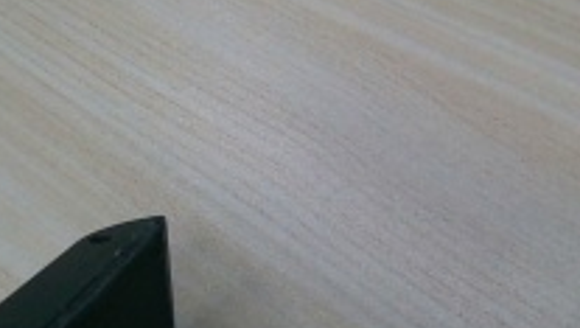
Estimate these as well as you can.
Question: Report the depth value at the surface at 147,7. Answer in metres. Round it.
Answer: ~0.15 m

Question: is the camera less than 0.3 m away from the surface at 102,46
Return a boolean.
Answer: true

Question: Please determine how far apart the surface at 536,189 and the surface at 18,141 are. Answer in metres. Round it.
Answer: ~0.10 m

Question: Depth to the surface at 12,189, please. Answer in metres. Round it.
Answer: ~0.13 m

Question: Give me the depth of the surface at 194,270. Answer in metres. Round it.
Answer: ~0.11 m

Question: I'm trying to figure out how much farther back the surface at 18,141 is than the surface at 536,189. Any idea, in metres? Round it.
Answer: ~0.02 m

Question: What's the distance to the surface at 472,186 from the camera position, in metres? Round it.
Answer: ~0.11 m

